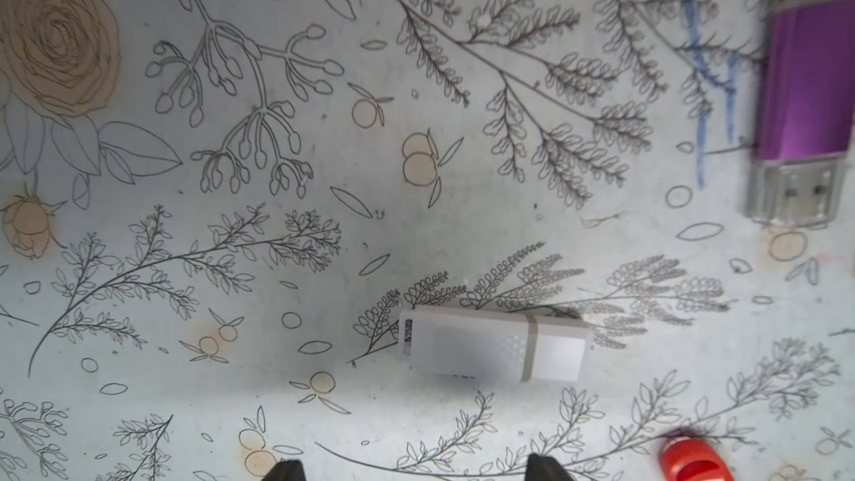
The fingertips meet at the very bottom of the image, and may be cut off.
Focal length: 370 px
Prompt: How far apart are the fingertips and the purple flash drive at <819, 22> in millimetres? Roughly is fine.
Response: 132

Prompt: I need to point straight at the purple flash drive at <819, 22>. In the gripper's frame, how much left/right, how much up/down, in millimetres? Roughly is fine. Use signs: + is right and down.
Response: 87, -95

